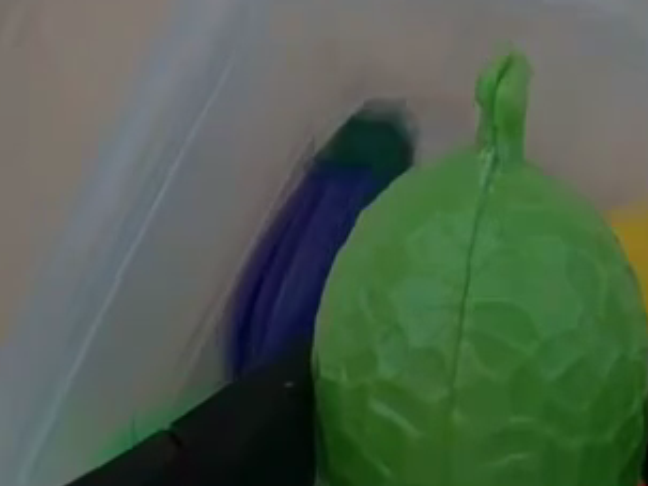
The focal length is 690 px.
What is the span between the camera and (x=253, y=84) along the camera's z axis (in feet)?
0.579

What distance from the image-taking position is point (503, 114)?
9.0 centimetres

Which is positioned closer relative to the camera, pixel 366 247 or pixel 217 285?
pixel 366 247

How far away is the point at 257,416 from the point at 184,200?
107 millimetres

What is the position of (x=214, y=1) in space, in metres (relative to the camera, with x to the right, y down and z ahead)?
(-0.026, -0.059, 0.174)

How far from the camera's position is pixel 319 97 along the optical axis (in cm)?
17.8

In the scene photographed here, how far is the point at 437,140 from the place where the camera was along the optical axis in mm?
180

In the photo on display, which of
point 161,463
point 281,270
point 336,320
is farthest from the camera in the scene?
point 281,270

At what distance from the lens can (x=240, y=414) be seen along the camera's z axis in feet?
0.261

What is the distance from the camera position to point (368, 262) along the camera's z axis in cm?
8.7

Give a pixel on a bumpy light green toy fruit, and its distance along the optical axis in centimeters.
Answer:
[482, 427], 7.7 centimeters

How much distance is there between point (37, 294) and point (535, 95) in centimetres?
13.6

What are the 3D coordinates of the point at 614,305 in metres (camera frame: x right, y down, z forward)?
(0.036, 0.008, 0.082)

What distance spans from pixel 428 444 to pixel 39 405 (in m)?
0.131

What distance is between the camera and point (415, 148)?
18.0 cm

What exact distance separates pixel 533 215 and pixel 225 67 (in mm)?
112

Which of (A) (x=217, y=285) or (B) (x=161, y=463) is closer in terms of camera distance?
(B) (x=161, y=463)

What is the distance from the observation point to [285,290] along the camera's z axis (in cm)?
14.7
